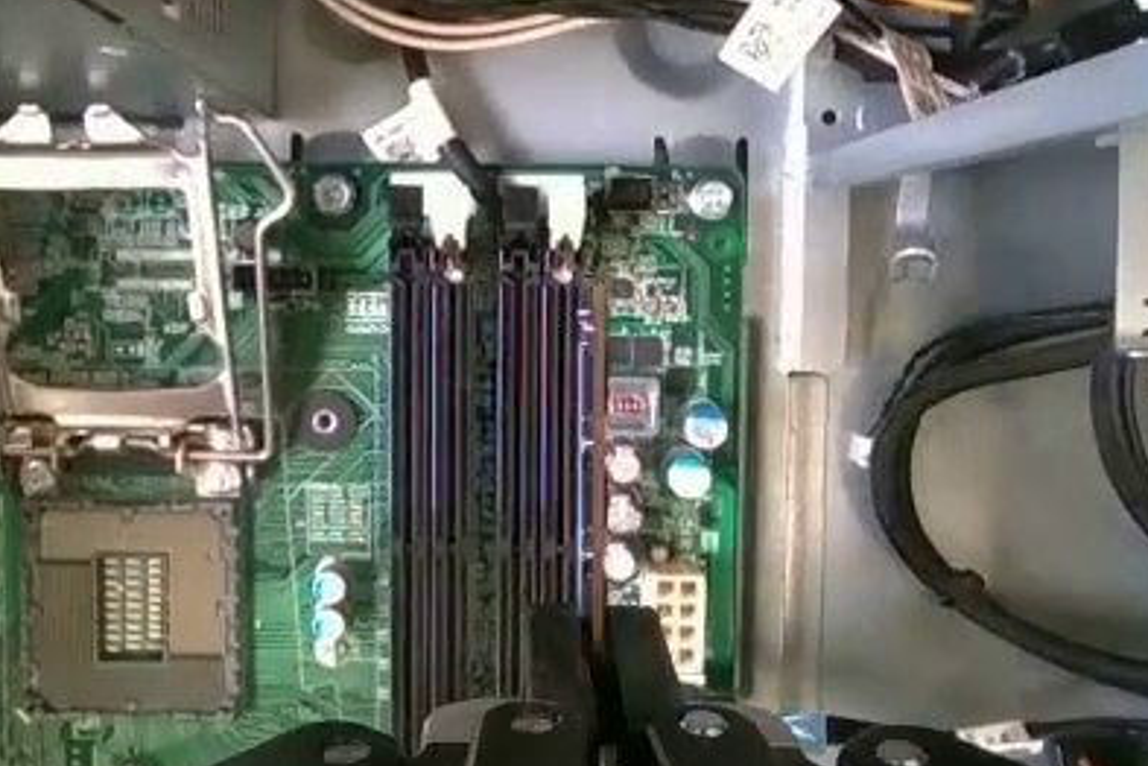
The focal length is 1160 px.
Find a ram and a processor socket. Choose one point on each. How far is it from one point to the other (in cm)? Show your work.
Ram: pixel (588, 518), depth ≈ 21.9 cm
Processor socket: pixel (118, 609), depth ≈ 22.5 cm
Difference across the image ≈ 9.3 cm
Depth difference = 22.5 − 21.9 = 0.6 cm
Total distance = √(difference across the image² + depth difference²) = √(9.3² + 0.6²) = 9.3 cm
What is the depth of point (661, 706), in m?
0.13
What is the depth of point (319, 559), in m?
0.23
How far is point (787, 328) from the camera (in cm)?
23.1
